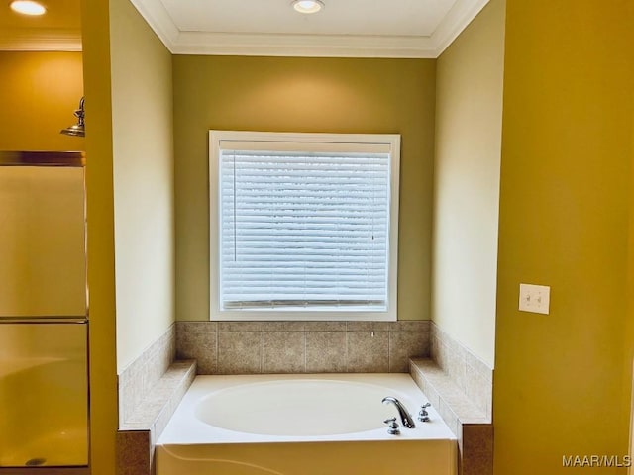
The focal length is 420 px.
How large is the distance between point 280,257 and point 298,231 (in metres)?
0.20

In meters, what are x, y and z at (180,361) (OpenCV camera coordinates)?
(-0.81, 0.74, 2.49)

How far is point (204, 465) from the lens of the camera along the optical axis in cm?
179

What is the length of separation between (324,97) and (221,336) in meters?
1.57

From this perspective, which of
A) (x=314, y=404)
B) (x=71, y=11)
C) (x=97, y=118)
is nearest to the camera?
(x=97, y=118)

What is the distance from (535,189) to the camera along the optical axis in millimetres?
1663

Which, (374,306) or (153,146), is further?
(374,306)

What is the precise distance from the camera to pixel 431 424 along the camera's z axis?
76.7 inches

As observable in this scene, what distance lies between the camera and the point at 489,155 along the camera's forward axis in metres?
1.81

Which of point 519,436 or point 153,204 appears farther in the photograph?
point 153,204

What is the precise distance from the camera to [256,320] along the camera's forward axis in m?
2.55

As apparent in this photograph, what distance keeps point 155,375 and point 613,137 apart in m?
2.27

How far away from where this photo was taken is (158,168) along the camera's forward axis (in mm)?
2186

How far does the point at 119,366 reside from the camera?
172 cm

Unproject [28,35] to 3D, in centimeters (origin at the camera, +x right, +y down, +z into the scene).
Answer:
(-153, -107, 222)

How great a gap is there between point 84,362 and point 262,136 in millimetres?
1492

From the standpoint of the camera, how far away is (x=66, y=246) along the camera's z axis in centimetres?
184

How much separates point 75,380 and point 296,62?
2.02 m

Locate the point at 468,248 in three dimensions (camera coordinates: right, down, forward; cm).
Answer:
(73, 6, 203)

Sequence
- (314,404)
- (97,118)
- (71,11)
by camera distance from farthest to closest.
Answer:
(314,404) > (71,11) > (97,118)

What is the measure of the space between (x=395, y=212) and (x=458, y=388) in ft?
3.41

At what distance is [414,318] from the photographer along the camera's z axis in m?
2.61

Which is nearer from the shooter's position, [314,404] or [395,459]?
[395,459]
